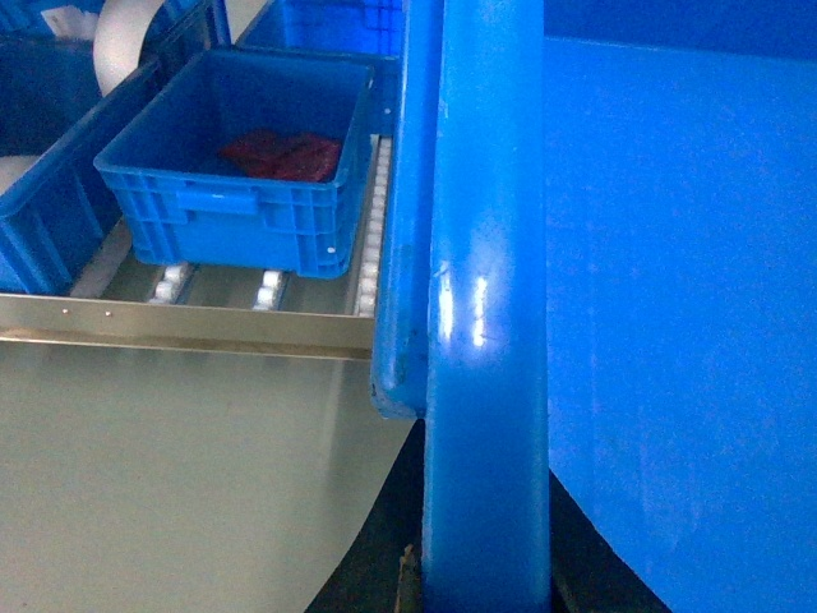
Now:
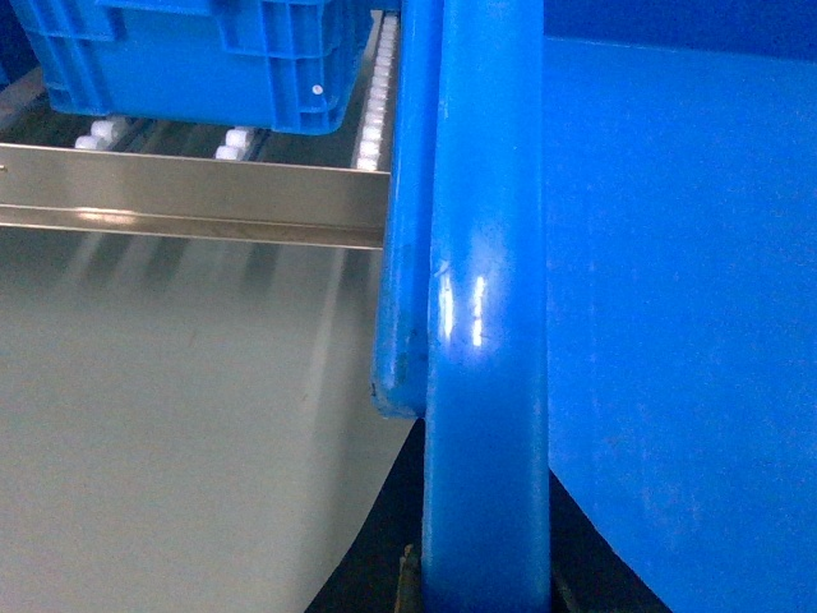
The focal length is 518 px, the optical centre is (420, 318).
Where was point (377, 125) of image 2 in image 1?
[374, 260]
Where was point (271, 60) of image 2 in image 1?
[298, 235]
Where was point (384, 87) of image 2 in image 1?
[382, 220]
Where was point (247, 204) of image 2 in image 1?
[279, 332]
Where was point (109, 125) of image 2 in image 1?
[177, 269]
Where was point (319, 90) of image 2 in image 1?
[332, 250]
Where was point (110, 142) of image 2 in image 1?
[178, 282]
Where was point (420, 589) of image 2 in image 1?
on the gripper
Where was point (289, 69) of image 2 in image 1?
[311, 240]
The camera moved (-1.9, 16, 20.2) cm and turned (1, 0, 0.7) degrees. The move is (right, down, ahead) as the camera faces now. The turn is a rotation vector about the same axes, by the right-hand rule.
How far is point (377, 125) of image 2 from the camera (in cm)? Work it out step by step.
Match in image 1: (374, 260)
Lens distortion: small
With the camera's turn undone = (374, 260) rotated by (-1, 0, -0.7) degrees = (373, 270)
Disparity in y = 270 - 125 = 145 px
Pixels from centre = 270 - 318 = -48 px
Depth = (focal length · move down - pixels from centre · move ahead) / disparity = (518 · 16 - (-48) · 20.2) / 145 = (8288 - (-969.6)) / 145 = 9257.6 / 145 = 63.8 cm
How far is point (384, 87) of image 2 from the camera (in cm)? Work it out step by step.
Match in image 1: (382, 220)
Lens distortion: small
With the camera's turn undone = (382, 220) rotated by (-1, 0, -0.7) degrees = (381, 230)
Disparity in y = 230 - 87 = 143 px
Pixels from centre = 230 - 318 = -88 px
Depth = (focal length · move down - pixels from centre · move ahead) / disparity = (518 · 16 - (-88) · 20.2) / 143 = (8288 - (-1777.6)) / 143 = 10065.6 / 143 = 70.4 cm
